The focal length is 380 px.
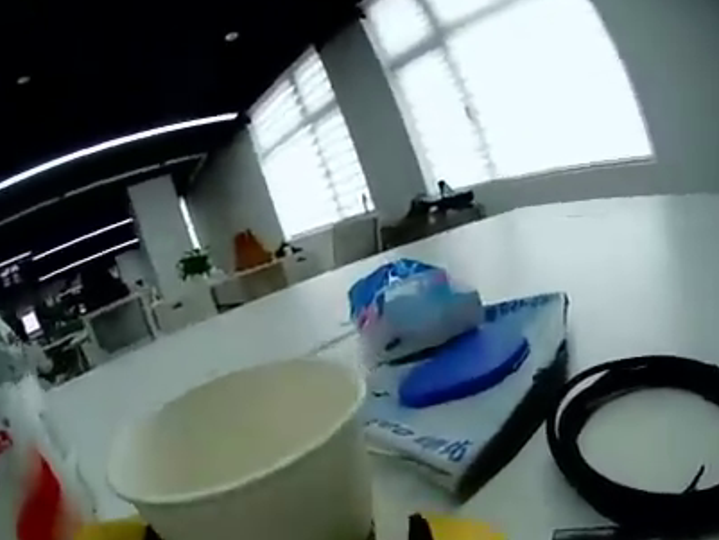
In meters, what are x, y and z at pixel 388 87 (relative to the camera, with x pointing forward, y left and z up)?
(2.666, -0.261, 1.405)

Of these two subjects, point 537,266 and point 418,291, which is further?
point 537,266

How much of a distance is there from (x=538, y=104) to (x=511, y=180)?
0.525 meters

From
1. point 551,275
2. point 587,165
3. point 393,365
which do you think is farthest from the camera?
point 587,165

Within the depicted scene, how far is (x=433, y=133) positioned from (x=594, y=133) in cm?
116.0

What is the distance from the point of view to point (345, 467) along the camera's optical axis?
0.077 m

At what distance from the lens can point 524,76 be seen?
195.2cm

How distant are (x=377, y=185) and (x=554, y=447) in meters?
3.006

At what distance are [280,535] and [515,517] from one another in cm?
10.2

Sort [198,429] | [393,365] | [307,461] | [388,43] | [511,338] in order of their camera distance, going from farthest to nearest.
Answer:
[388,43], [393,365], [511,338], [198,429], [307,461]

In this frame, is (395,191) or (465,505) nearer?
(465,505)

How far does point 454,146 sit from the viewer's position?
2.503m

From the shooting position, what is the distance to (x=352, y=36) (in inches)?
106.78

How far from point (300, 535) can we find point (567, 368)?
0.209 meters

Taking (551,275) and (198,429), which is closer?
(198,429)

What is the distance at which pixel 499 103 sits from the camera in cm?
214.8

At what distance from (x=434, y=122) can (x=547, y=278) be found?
2.400 metres

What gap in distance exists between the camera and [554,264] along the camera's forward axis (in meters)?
0.476

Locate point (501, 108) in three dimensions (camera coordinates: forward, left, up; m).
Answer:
(2.156, -0.922, 1.051)

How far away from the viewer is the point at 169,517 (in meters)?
0.060

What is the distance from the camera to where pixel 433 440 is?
0.156 meters

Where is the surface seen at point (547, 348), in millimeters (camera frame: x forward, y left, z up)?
(203, -113, -41)

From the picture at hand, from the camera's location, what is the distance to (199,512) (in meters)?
0.060
